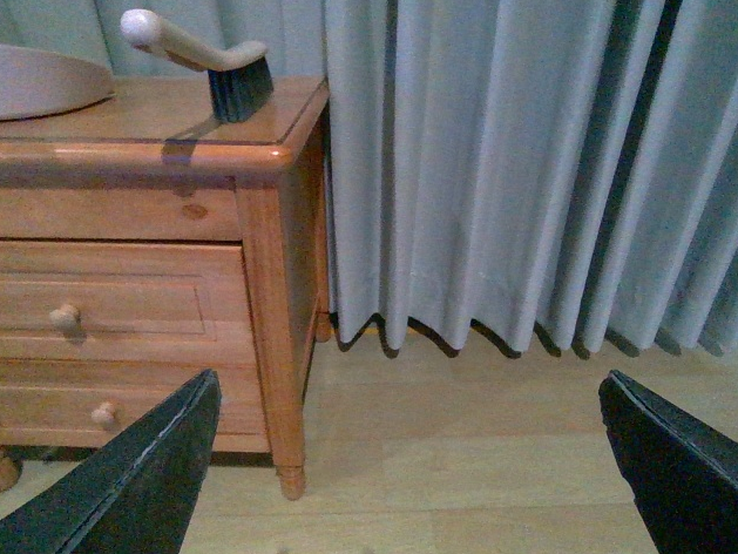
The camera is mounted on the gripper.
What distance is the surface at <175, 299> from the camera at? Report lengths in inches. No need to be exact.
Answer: Approximately 18 in.
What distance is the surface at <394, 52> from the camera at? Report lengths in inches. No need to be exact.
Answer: Approximately 26 in.
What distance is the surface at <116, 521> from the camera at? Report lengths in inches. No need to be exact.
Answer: Approximately 3 in.
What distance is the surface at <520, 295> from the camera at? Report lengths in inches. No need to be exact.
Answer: Approximately 32 in.
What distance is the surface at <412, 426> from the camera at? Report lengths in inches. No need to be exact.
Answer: Approximately 31 in.
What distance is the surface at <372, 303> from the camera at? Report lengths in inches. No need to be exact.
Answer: Approximately 35 in.
